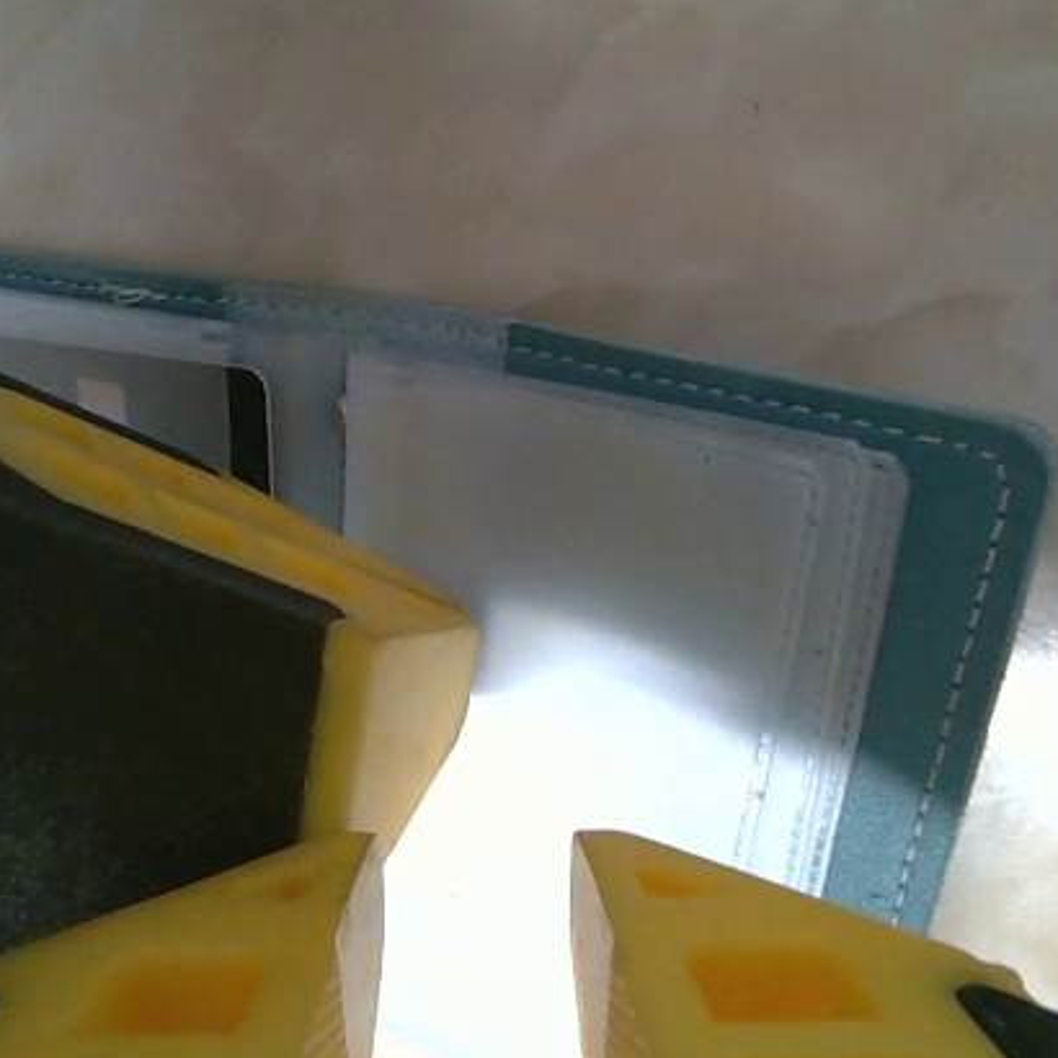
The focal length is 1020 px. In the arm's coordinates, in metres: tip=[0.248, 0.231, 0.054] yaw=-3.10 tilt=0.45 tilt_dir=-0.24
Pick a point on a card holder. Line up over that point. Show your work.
Card holder: at (974, 589)
Where the gripper would land: (618, 665)
Error right in the image ≈ 0.040 m
Error up in the image ≈ 0.017 m
Image right, in the arm's axes = (cos(yaw), sin(yaw)) = (cos(-3.10), sin(-3.10)) = (-0.999, -0.042)
Image up, in the arm's axes = (-sin(yaw), cos(yaw)) = (0.042, -0.999)
Move = error right × image right + error up × image up = 0.040 × (-0.999, -0.042) + 0.017 × (0.042, -0.999) = (-0.039, -0.019) m
Target = tip + move = (0.248, 0.231) + (-0.039, -0.019) = (0.209, 0.212) m
Distance to move = √((-0.039)² + (-0.019)²) = 0.043 m
Lined up before the move (within 0.02 m)? 0.043 ≥ 0.02, so no
